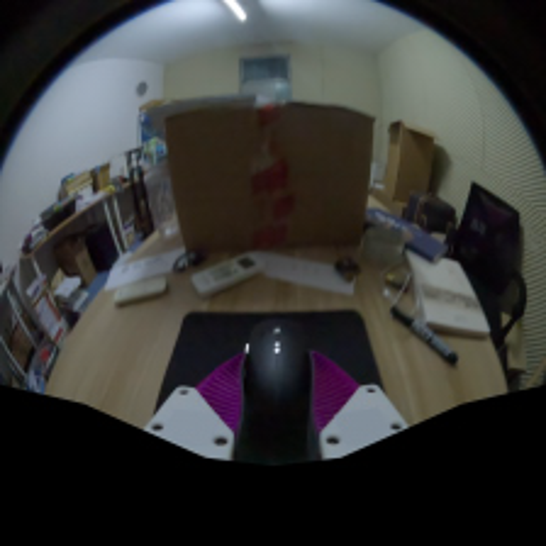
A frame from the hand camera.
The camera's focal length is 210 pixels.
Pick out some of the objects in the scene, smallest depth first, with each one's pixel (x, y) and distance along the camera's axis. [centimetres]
- black marker pen: [415, 325]; 25.7 cm
- black mouse pad: [205, 340]; 26.4 cm
- cardboard box: [293, 174]; 36.9 cm
- white remote control: [232, 271]; 37.4 cm
- white paper sheet: [320, 276]; 38.4 cm
- white paper sheet: [159, 264]; 42.9 cm
- cardboard box: [410, 152]; 137.0 cm

